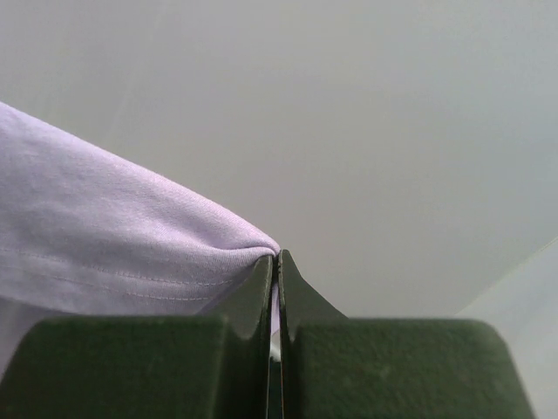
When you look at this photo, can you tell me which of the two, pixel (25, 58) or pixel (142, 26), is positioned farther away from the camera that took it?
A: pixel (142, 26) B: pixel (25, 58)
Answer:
B
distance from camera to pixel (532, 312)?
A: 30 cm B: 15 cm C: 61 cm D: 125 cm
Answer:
C
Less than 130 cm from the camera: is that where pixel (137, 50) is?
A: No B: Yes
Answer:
B
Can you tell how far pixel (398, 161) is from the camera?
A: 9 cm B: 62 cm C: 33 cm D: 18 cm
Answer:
B
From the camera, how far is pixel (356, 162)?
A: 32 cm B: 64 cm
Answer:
B
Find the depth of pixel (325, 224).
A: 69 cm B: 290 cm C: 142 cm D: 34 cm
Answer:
A
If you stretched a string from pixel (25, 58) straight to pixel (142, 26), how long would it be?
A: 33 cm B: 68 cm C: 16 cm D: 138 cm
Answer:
A
